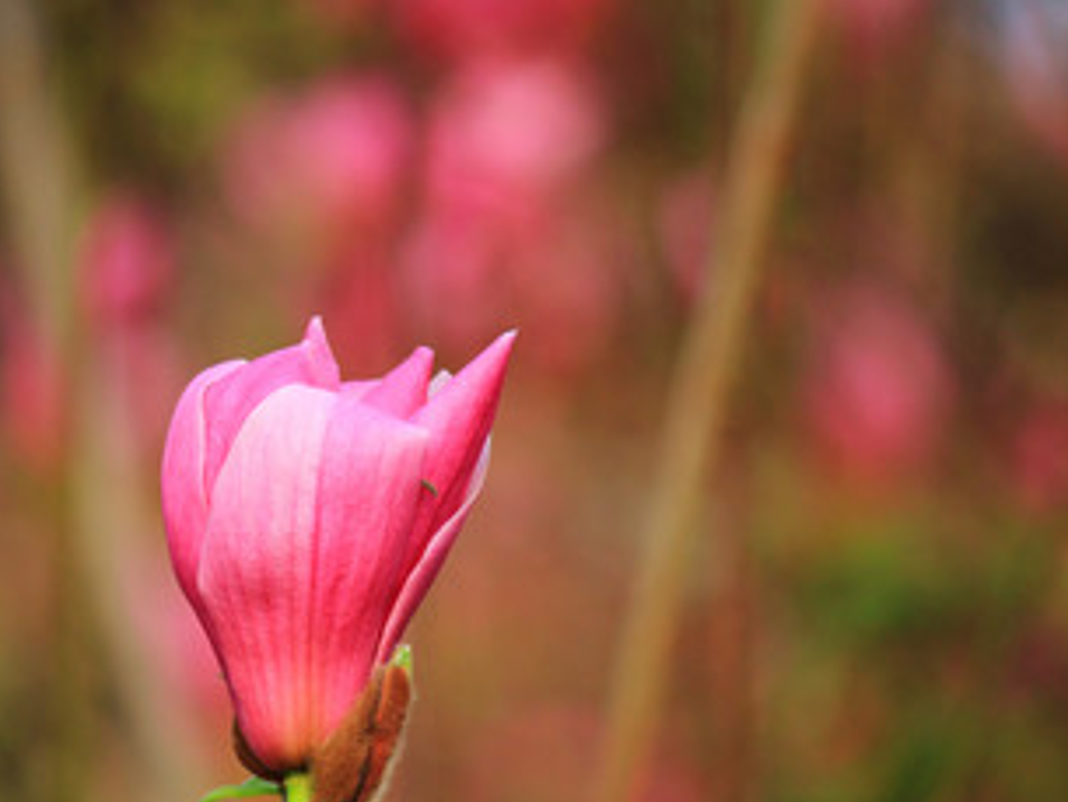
Checking: how far is the pink magnolia flower at (316, 523) from my camera right now? Give it in cm. Answer in JSON.
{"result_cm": 41.8}

What distance is the brown fuzzy bud scale from the camera at? Give it in cm. Answer in JSON.
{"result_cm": 41.7}

Find the depth of the surface at (278, 761). Give it in cm. Answer in JSON.
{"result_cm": 42.8}

What depth does the camera see the surface at (204, 453) at? Give it in cm. Answer in JSON.
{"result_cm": 41.9}

Could you estimate how far the surface at (376, 460) is from the camera? Give it in cm. Answer in JSON.
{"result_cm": 41.1}

How far apart are the brown fuzzy bud scale at (362, 751) and the pink magnolia flower at (316, 523) in real space, point to point? Give it in cm. Answer in JSON.
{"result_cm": 3.6}

